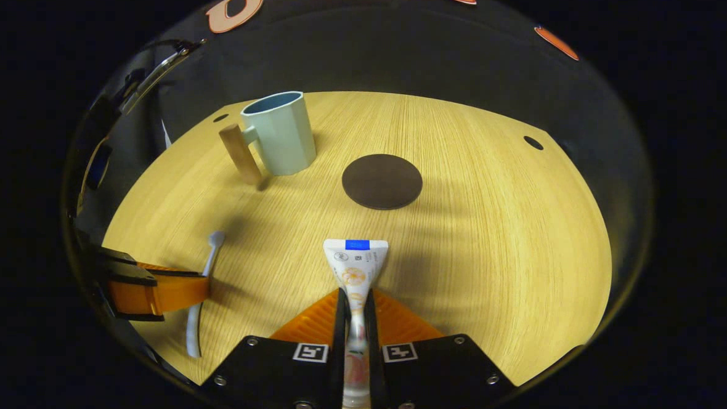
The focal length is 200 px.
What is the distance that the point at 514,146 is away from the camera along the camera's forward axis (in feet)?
0.86

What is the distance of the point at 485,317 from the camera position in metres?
0.11

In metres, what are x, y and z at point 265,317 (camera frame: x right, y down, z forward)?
(-0.079, 0.105, 0.121)

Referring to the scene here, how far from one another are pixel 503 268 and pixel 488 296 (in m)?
0.03

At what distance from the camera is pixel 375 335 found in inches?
3.10

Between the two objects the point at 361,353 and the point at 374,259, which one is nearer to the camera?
the point at 361,353

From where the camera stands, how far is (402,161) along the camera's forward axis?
0.23 m

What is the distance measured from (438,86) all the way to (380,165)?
1.043ft

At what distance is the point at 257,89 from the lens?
436 mm

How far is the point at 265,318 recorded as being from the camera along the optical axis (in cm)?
12.0

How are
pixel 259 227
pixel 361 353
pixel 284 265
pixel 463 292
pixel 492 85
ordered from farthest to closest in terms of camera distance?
pixel 492 85
pixel 259 227
pixel 284 265
pixel 463 292
pixel 361 353

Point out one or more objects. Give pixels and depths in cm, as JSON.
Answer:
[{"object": "cup", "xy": [280, 132], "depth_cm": 17.7}, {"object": "white toothpaste tube", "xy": [356, 262], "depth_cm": 13.8}, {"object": "dark round coaster", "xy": [382, 181], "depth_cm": 20.7}]

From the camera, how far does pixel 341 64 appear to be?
34.5cm

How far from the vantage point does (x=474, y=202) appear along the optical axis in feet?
0.62

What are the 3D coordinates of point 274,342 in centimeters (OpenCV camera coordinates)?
(-3.9, 7.0, 6.1)

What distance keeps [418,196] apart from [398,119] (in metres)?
0.19

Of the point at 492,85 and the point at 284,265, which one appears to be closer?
the point at 284,265

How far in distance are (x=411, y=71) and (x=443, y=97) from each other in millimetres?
100
